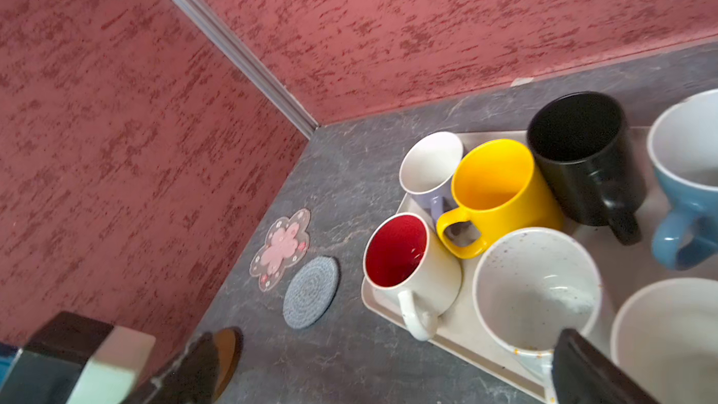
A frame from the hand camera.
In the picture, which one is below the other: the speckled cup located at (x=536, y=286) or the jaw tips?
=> The jaw tips
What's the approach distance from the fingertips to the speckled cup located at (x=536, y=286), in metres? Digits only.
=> 0.172
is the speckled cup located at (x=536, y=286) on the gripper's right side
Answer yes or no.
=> Yes
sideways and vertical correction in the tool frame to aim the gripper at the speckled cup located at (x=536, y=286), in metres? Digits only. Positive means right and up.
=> (0.147, -0.157)
